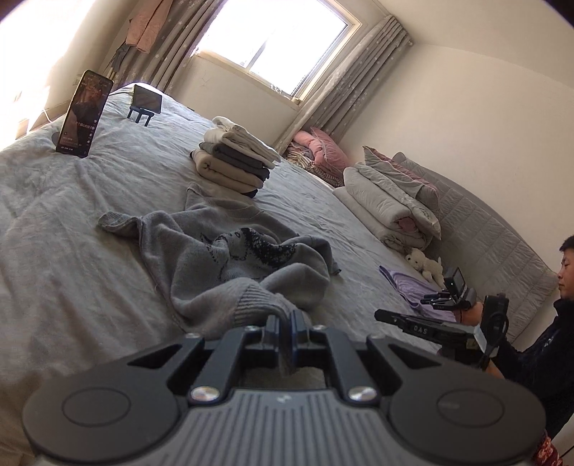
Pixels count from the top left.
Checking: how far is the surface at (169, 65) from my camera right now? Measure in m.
I'd estimate 1.816 meters.
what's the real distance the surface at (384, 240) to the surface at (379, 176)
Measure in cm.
It's about 46.7 centimeters.
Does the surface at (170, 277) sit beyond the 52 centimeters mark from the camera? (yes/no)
no
